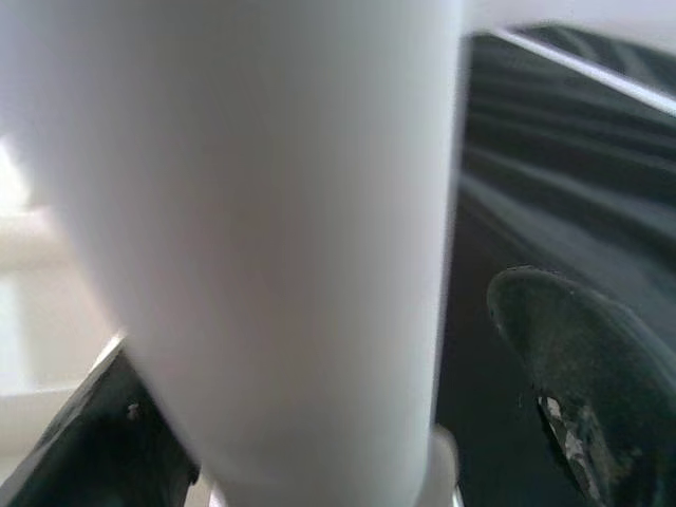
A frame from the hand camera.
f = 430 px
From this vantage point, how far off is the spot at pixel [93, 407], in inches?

2.4 inches.

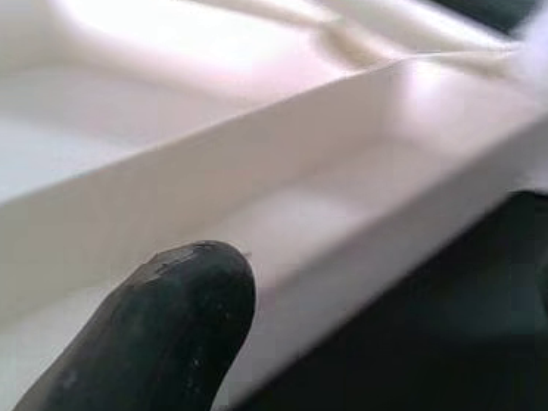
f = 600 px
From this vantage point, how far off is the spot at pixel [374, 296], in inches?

8.2 inches.

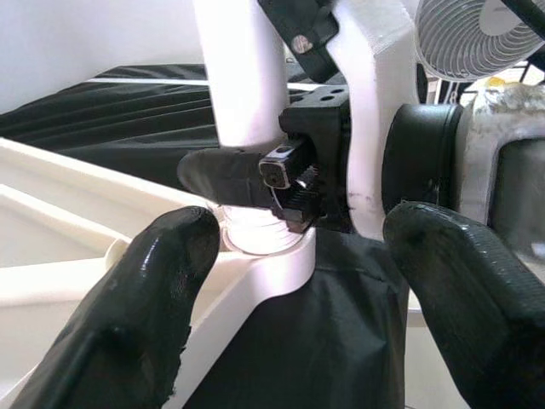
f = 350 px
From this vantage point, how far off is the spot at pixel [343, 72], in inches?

4.1 inches.

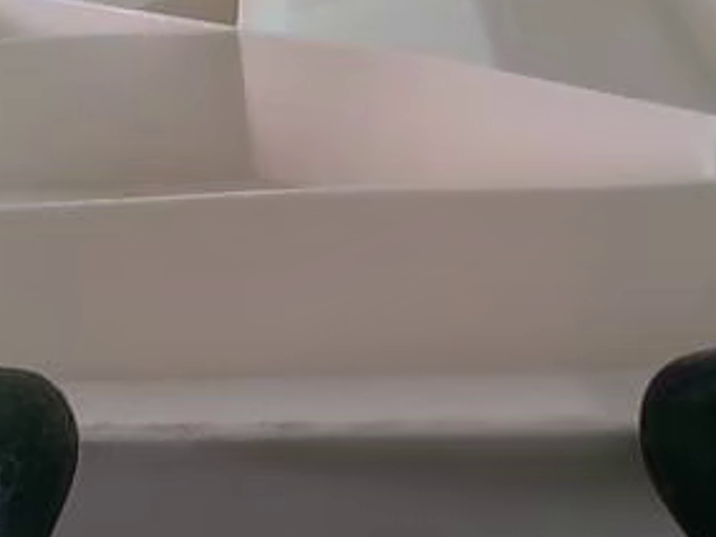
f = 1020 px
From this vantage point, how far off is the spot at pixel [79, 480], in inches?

3.9 inches.

